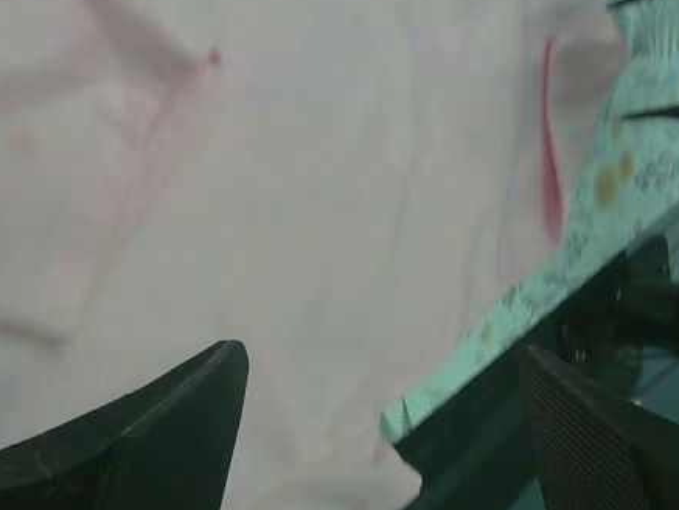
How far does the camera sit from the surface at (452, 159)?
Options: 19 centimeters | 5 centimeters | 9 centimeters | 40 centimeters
40 centimeters
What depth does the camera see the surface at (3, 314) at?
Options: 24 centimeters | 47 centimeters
24 centimeters
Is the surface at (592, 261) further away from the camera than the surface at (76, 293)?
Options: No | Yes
Yes
